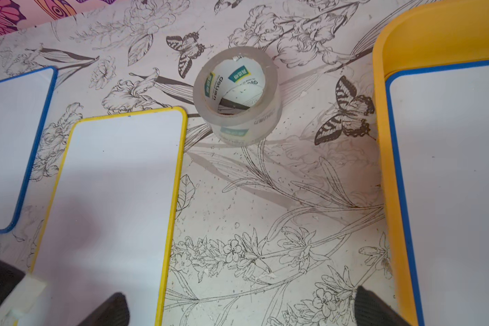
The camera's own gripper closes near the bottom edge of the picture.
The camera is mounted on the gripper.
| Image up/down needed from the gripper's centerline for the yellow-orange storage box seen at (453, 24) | up |
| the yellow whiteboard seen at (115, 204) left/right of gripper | left |
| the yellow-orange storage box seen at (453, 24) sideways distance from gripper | right: 19.5 centimetres |
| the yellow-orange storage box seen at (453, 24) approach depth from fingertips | 18.9 centimetres |
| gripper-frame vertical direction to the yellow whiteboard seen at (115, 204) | down |
